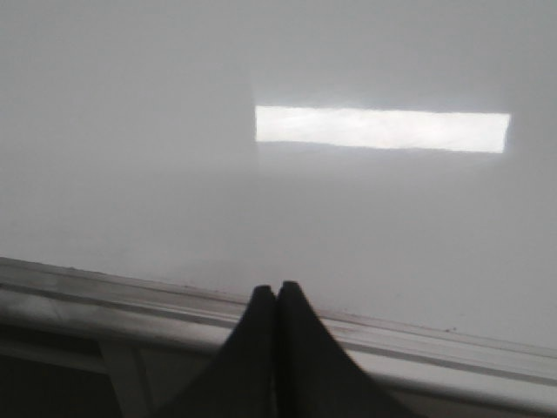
Input: Of the two, the spot at pixel <187, 147> and the spot at pixel <265, 342>, which is closest to the camera?
Output: Looks like the spot at pixel <265, 342>.
Input: Work out how far the spot at pixel <479, 96> is from the spot at pixel <384, 152>.
Output: I get 50 mm.
Input: In this picture, how far from the camera is the spot at pixel <479, 96>?
Output: Roughly 194 mm.
Input: Estimate the camera's range to the spot at pixel <521, 155>.
Output: The spot at pixel <521, 155> sits about 190 mm away.
